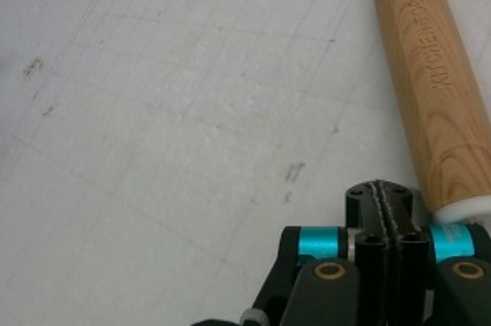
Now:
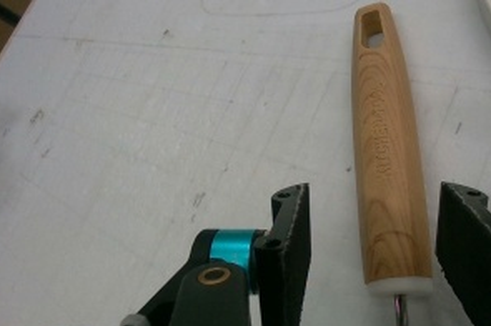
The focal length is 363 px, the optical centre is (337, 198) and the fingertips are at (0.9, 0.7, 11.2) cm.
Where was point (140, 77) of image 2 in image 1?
[183, 15]
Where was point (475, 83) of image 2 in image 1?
out of view
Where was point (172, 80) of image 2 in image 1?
[233, 17]
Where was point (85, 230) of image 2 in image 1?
[114, 210]
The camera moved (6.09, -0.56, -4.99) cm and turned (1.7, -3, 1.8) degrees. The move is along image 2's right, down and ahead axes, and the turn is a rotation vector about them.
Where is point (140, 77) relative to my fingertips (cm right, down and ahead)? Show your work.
Same point in image 1: (183, 15)
Lens distortion: small
Without the rotation = (183, 15) rotated by (-1.7, 3, -1.8) degrees = (202, 36)
Disparity in x = 202 - 140 = 62 px
Pixels from centre = 202 - 337 = -135 px
Depth = (focal length * move right - pixels from centre * move ahead) / disparity = (363 * 6.09 - (-135) * (-4.99)) / 62 = (2210.67 - 673.65) / 62 = 1537.02 / 62 = 24.8 cm
Right of the camera ≈ -13.6 cm
Down from the camera ≈ -8.4 cm
Offset = (right, down, depth) - fingertips = (-13.6, -8.4, 24.8) - (0.9, 0.7, 11.2) = (-14.5, -9.1, 13.6) cm
Between the fingers? no
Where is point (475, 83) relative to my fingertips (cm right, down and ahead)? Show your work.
Same point in image 1: out of view, so can't triangulate
Estimated depth ≈ 13.7 cm
Right of the camera = (x - centre x) * depth / focal length = (475 - 337) * 13.7 / 363 = 5.2 cm
Down from the camera = (y - centre y) * depth / focal length = (83 - 198) * 13.7 / 363 = -4.3 cm
Offset = (right, down, depth) - fingertips = (5.2, -4.3, 13.7) - (0.9, 0.7, 11.2) = (4.3, -5.0, 2.5) cm
Between the fingers? no
